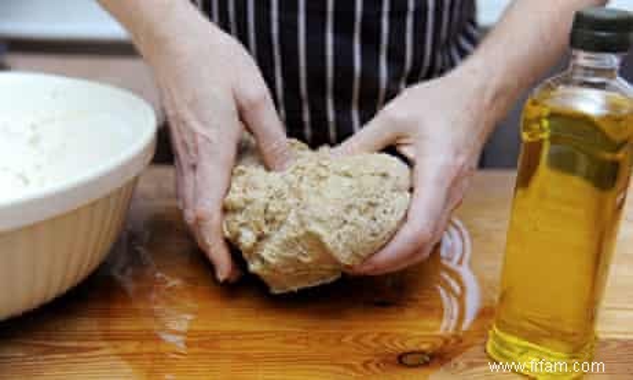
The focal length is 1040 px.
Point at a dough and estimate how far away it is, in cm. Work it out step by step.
Location: (313, 214)
Edges: (224, 234), (409, 192)
Size in the image = √((409 - 224)² + (234 - 192)²) = 190 px
Real size ≈ 12.5 cm
Depth = focal length · real size / size in the image = 1040 · 12.5 / 190 = 68.4 cm
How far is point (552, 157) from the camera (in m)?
0.612
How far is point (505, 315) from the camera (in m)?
0.648
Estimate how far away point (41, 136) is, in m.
0.789
